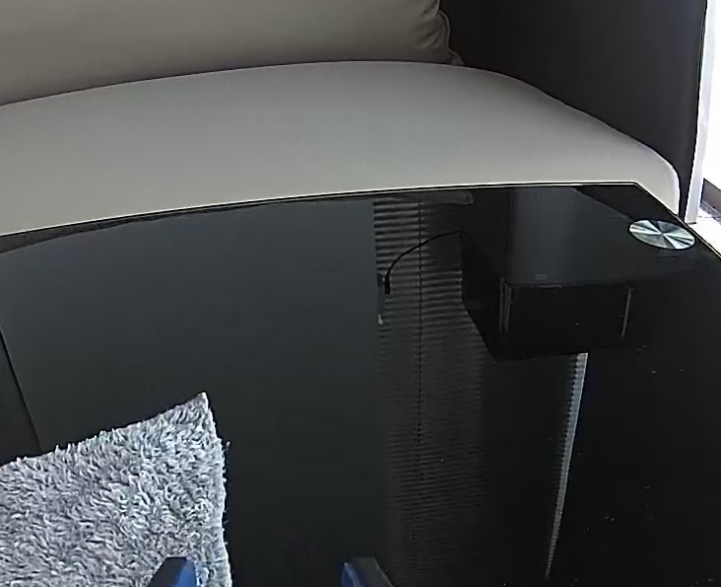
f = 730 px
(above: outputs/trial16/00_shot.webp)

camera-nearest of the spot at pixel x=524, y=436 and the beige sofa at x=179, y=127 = The spot at pixel x=524, y=436.
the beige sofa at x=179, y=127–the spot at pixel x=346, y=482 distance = 24 inches.
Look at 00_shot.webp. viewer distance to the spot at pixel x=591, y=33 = 33 inches.
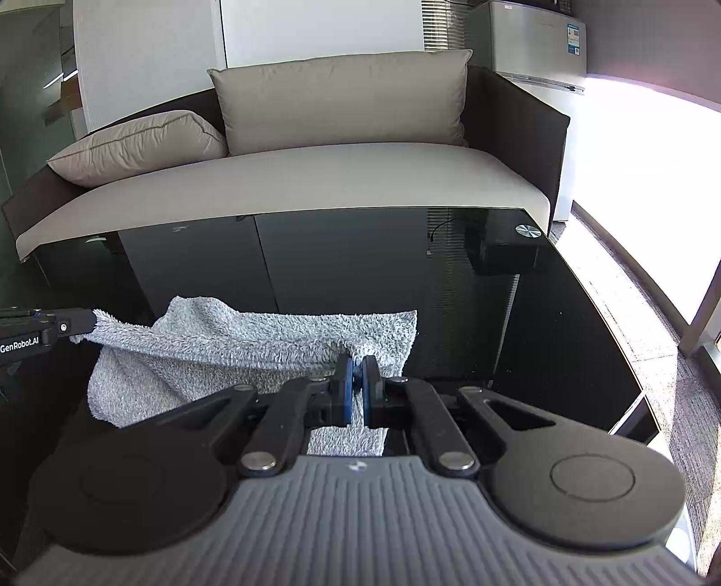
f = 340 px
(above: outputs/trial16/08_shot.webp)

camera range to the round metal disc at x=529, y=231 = 17 inches.
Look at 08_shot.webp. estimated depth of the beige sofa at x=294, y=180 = 31 inches.
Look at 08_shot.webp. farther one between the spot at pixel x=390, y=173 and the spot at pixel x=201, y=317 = The spot at pixel x=390, y=173.
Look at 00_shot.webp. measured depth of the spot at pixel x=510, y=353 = 11 inches.
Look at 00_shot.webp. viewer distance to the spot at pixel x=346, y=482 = 9 inches.
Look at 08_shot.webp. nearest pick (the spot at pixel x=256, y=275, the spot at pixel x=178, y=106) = The spot at pixel x=256, y=275.
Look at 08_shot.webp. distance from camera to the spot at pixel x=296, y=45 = 47 inches.
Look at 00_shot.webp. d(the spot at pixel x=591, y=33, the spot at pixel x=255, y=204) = 23 inches.
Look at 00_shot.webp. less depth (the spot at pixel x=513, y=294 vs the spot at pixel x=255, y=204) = The spot at pixel x=513, y=294.
